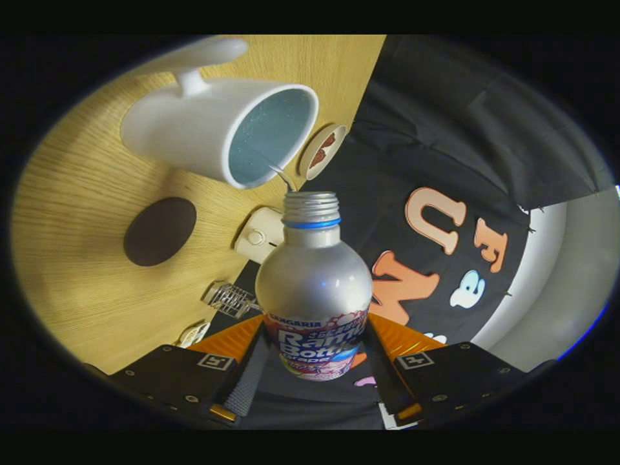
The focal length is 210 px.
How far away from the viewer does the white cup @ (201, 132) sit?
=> About 72 mm.
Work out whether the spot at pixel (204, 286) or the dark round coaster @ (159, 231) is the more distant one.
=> The spot at pixel (204, 286).
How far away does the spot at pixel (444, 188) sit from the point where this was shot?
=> About 735 mm.
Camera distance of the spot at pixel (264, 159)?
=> About 143 mm.
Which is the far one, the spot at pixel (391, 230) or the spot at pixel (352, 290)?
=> The spot at pixel (391, 230).
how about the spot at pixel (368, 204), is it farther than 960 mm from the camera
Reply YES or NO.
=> NO.
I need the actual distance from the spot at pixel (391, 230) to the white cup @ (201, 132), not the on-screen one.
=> About 768 mm.
